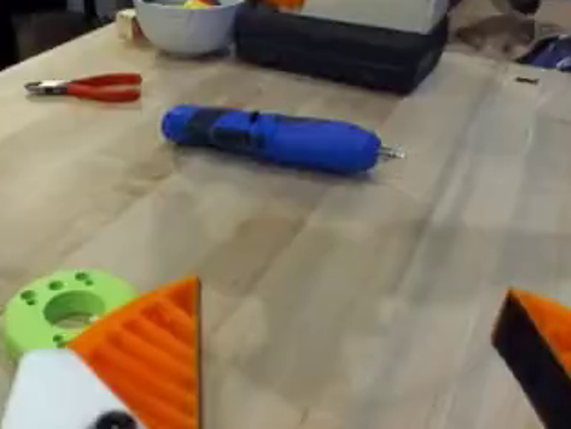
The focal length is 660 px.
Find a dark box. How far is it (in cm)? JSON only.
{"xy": [347, 41], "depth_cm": 77.6}
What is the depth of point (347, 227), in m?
0.54
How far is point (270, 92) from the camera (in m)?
0.79
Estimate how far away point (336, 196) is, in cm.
58.3
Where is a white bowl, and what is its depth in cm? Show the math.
Pixel: (190, 13)
Edge pixels: (135, 18), (234, 18)
Size in the image = 234 − 135 = 99 px
Physical size ≈ 12.5 cm
Depth = focal length × physical size / size in the image = 660 × 12.5 / 99 = 83.3 cm
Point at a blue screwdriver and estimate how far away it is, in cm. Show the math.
Pixel: (274, 137)
Edge pixels: (161, 119), (391, 156)
Size in the image = √((391 − 161)² + (156 − 119)²) = 233 px
Physical size ≈ 22.7 cm
Depth = focal length × physical size / size in the image = 660 × 22.7 / 233 = 64.3 cm
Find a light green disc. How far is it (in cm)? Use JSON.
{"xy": [64, 311], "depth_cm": 43.6}
